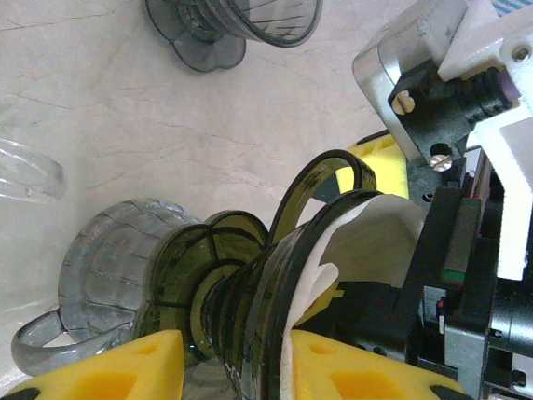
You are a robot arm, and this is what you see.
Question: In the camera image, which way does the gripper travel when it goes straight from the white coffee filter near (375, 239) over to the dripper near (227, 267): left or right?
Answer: left

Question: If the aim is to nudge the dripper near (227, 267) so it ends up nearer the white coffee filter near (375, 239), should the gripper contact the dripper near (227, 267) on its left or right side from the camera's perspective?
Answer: left

